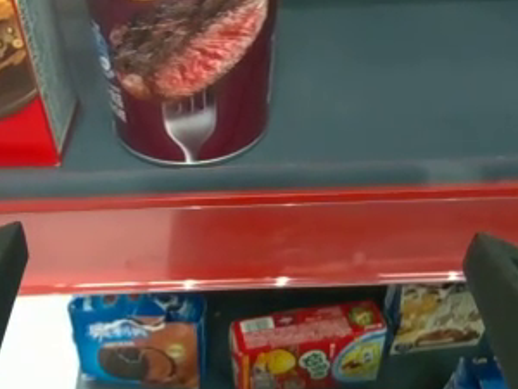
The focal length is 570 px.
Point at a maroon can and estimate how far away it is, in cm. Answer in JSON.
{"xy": [183, 12], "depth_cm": 17.9}
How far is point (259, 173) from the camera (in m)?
0.220
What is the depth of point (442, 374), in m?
0.526
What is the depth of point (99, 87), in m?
0.253
